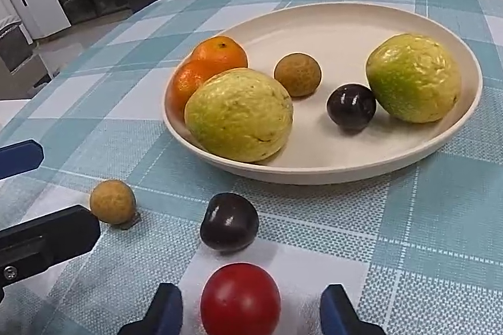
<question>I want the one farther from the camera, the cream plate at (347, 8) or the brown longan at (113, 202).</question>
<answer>the cream plate</answer>
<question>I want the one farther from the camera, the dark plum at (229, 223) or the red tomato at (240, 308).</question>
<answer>the dark plum</answer>
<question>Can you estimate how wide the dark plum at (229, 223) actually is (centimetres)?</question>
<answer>Maybe 2.5 cm.</answer>
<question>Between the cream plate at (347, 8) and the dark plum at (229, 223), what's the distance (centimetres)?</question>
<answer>Just about 22.3 cm.</answer>
